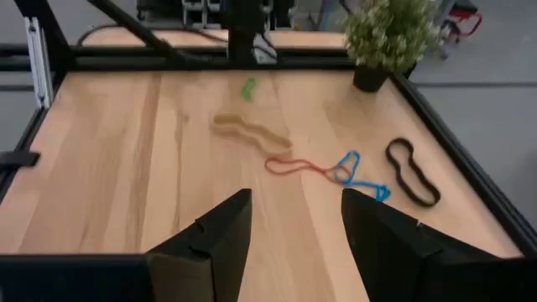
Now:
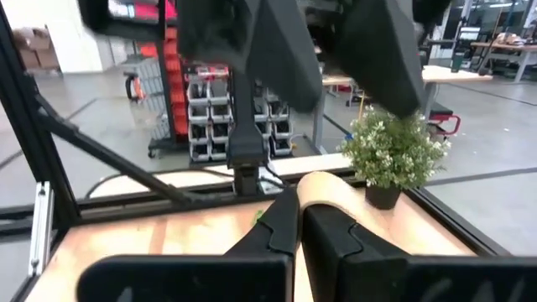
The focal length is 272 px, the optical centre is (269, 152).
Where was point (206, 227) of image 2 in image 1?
[199, 88]
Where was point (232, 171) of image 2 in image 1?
[226, 36]
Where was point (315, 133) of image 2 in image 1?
[322, 13]
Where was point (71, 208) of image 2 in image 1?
[66, 51]
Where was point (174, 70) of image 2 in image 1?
out of view
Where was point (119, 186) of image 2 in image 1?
[111, 37]
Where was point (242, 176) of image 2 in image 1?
[236, 42]
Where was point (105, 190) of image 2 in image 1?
[97, 39]
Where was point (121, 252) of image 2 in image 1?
[119, 101]
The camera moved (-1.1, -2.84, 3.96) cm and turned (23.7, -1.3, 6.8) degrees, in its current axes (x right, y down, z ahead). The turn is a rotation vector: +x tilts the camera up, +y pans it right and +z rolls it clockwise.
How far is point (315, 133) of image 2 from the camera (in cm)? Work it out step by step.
Match in image 1: (322, 13)
Lens distortion: small
Corrected for the turn = (322, 13) rotated by (-23.7, 1.3, -6.8) degrees = (313, 131)
Disparity in x = 313 − 315 = -2 px, too small to triangulate
Depth ≈ 274.3 cm
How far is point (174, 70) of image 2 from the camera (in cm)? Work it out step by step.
Match in image 1: out of view, so can't triangulate
Depth ≈ 221.6 cm
